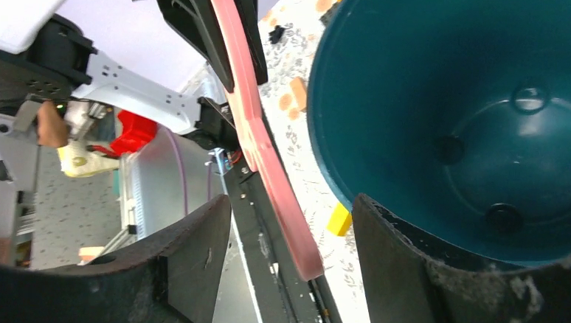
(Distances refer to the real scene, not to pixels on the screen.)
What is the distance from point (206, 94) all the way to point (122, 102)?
36.8 cm

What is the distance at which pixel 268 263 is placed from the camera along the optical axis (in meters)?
0.591

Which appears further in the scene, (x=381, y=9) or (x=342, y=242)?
(x=342, y=242)

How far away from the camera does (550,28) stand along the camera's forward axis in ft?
0.929

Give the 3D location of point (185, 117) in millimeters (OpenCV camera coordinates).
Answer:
(-178, -78, 573)

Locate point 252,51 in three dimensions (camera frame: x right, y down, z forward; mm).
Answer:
(-16, -55, 160)

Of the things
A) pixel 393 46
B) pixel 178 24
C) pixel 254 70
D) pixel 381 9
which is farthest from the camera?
pixel 393 46

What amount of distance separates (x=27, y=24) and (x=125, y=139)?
2.266ft

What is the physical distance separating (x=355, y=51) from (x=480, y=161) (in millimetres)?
249

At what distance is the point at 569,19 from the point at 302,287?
0.481 metres

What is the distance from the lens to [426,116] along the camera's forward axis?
39.8cm

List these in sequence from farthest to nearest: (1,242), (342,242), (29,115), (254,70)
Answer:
(1,242) > (29,115) > (342,242) > (254,70)

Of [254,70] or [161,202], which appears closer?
[254,70]

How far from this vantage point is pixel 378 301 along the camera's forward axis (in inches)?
3.98

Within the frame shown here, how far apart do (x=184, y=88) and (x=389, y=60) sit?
0.763 m

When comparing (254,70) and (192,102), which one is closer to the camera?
(254,70)

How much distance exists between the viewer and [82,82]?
0.435m

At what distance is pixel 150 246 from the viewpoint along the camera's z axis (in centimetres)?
8.6

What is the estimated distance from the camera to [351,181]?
240 mm

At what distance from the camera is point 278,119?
26.16 inches

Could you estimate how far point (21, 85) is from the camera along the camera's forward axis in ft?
1.331

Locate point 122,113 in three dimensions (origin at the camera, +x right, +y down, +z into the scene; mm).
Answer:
(-518, -153, 1018)

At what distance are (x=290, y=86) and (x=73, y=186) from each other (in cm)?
214.7
